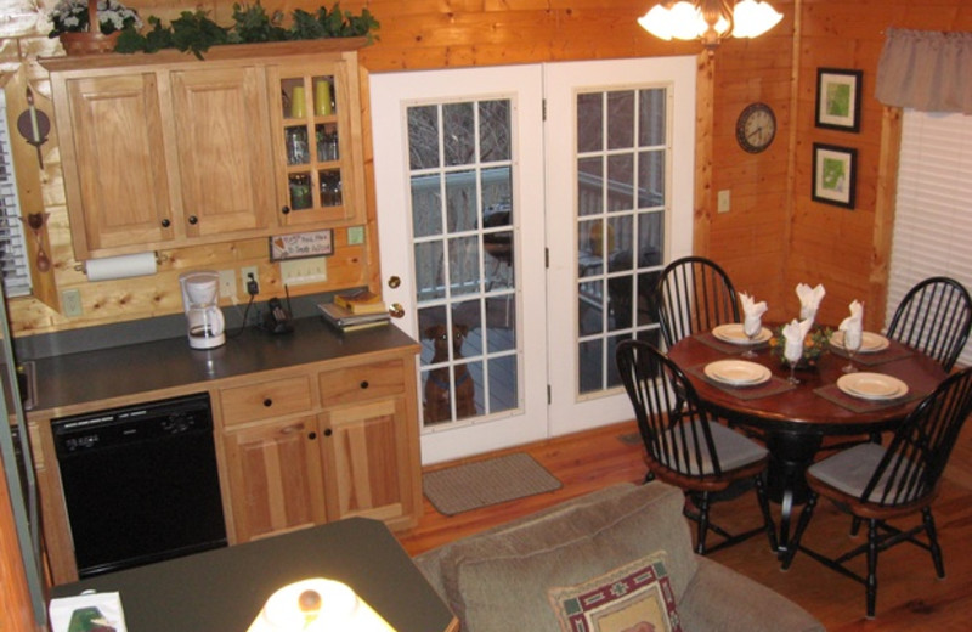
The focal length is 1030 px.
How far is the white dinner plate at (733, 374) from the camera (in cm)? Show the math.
Edges: (703, 373), (771, 373)
Actual size ≈ 26.9 cm
Size in the image = 771 - 703 = 68 px
Distance from the camera = focal length × actual size / size in the image = 1030 × 26.9 / 68 = 407.5 cm
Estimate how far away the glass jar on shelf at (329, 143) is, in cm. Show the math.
Edges: (325, 124), (328, 162)
Actual size ≈ 15.2 cm
Size in the image = √((328 - 325)² + (162 - 124)²) = 38 px
Distance from the camera = focal length × actual size / size in the image = 1030 × 15.2 / 38 = 412.0 cm
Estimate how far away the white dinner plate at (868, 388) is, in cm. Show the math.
Edges: (836, 382), (908, 391)
Actual size ≈ 27.6 cm
Size in the image = √((908 - 836)² + (391 - 382)²) = 73 px
Distance from the camera = focal length × actual size / size in the image = 1030 × 27.6 / 73 = 389.4 cm
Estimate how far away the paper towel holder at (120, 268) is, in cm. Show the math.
Edges: (83, 271), (158, 261)
Actual size ≈ 31.1 cm
Size in the image = √((158 - 83)² + (271 - 261)²) = 76 px
Distance from the camera = focal length × actual size / size in the image = 1030 × 31.1 / 76 = 421.5 cm
